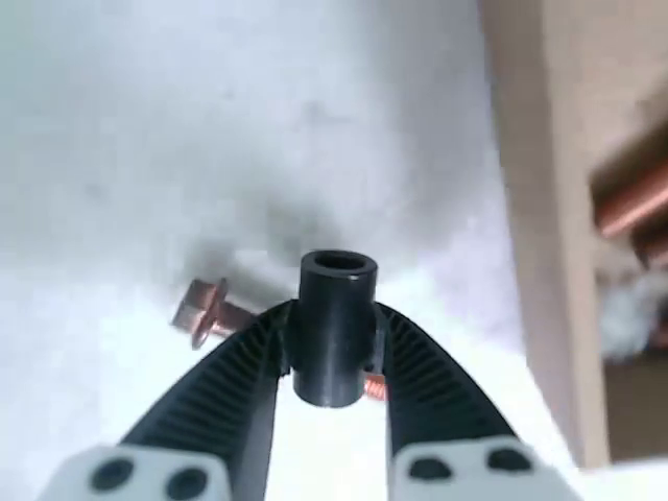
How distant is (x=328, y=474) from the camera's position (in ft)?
0.607

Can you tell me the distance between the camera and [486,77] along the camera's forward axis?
128mm

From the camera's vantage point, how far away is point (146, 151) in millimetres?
138

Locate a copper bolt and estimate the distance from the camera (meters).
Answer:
(209,306), 0.139 meters

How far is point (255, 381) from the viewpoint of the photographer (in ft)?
0.332

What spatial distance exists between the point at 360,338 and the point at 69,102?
10.4cm

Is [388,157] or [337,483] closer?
[388,157]

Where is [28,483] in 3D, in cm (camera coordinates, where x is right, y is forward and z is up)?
(-12.6, 18.8, -9.4)

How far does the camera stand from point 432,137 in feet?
0.440

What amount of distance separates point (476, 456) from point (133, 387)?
136mm

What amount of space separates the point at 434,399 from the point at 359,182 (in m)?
0.069

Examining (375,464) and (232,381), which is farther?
(375,464)

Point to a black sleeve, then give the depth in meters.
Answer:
(336, 323), 0.116 meters

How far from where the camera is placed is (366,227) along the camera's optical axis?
14.5cm

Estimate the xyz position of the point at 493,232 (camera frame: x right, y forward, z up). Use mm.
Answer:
(46, 145, 6)

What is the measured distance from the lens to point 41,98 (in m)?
0.132

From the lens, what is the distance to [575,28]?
12.4 centimetres

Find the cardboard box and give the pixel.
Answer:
(521, 209)

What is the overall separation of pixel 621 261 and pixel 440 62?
0.083 meters

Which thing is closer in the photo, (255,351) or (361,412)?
(255,351)
